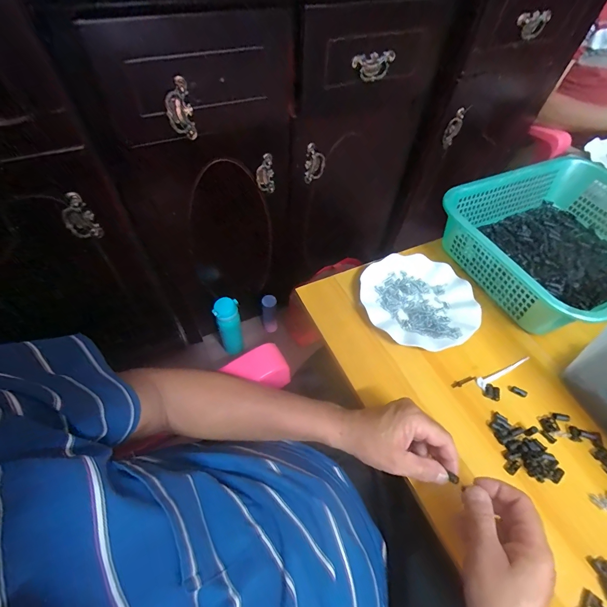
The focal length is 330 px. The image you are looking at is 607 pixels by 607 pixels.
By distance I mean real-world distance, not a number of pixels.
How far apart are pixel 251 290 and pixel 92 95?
1.826 ft

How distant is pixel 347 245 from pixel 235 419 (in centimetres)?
76.6

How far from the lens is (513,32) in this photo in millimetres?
673

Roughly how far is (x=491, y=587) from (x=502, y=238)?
22.09 inches

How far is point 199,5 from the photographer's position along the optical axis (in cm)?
42.3

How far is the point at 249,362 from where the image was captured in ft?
1.531

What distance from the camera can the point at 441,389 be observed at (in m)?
0.463

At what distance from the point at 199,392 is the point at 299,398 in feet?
0.376

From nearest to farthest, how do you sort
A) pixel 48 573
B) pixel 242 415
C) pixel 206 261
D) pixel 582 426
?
pixel 48 573 → pixel 242 415 → pixel 582 426 → pixel 206 261

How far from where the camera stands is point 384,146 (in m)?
0.819

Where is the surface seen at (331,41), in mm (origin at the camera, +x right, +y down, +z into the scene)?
(48, -451, 568)

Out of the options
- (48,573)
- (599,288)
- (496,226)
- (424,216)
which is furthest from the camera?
(424,216)

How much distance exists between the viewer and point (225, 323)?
33.73 inches

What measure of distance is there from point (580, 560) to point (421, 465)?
205 millimetres

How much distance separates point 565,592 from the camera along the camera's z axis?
0.342 metres

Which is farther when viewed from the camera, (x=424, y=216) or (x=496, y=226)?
(x=424, y=216)

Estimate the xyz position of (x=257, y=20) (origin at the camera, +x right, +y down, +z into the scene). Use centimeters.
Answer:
(-6.6, -39.9, 46.6)

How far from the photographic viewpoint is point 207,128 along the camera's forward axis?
1.823 ft

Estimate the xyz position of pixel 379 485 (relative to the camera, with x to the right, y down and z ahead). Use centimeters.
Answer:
(9.9, 23.8, 43.0)

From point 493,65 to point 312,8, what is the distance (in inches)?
17.76

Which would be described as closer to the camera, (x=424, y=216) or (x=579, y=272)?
(x=579, y=272)

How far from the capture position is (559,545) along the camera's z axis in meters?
0.363

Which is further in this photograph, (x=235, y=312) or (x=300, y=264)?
(x=300, y=264)
